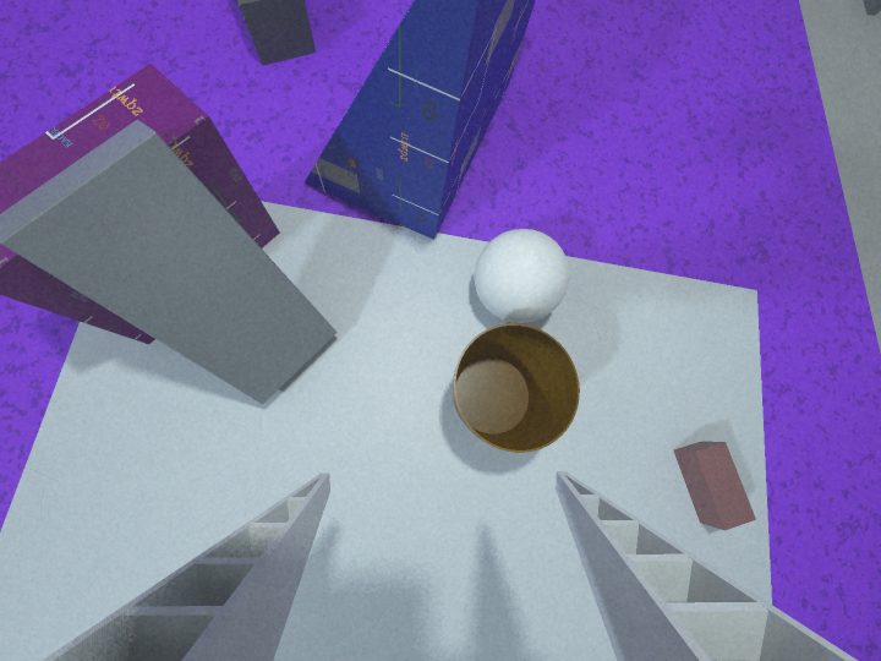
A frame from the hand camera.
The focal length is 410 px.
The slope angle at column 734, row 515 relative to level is 0 deg.
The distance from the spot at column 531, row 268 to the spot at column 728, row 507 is 0.181 meters.
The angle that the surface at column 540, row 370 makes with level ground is 82 deg.
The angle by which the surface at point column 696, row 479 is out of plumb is 0 deg.
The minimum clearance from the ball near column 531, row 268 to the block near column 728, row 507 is 0.118 meters.
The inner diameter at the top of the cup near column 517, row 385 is 0.061 meters.
